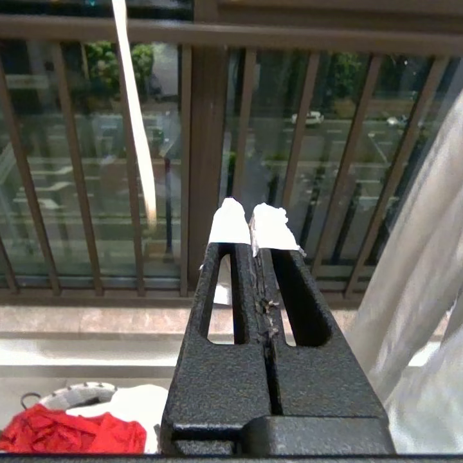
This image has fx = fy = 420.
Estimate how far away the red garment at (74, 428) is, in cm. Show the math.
Physical size ≈ 31.5 cm
Edges: (5, 428), (144, 429)
Apparent size = √((144 - 5)² + (429 - 428)²) = 139 px
Distance = focal length · physical size / apparent size = 420 · 31.5 / 139 = 95.2 cm
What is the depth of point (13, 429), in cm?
92.3
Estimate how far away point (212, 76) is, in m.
0.845
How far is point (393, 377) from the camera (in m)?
0.625
